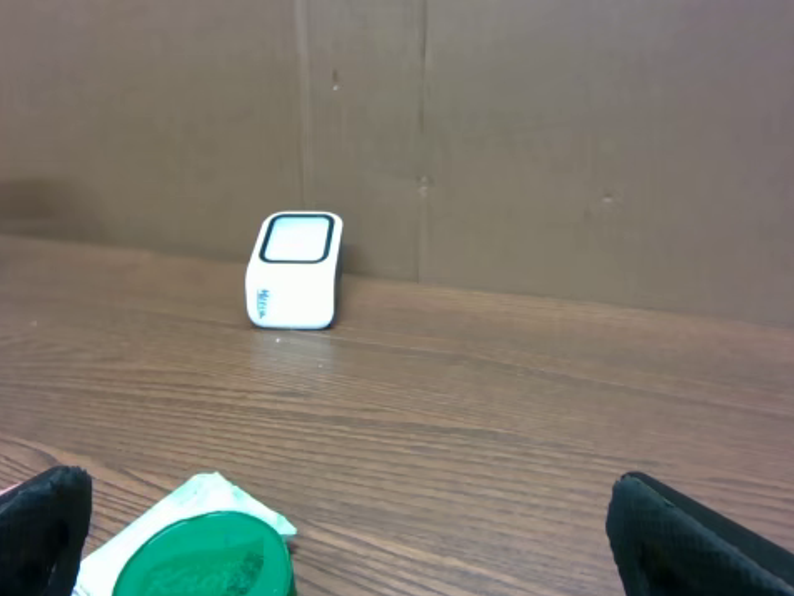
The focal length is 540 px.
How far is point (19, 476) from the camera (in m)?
0.37
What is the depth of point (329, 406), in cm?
43.3
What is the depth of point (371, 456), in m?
0.38
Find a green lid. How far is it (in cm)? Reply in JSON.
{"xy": [214, 558], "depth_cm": 20.9}
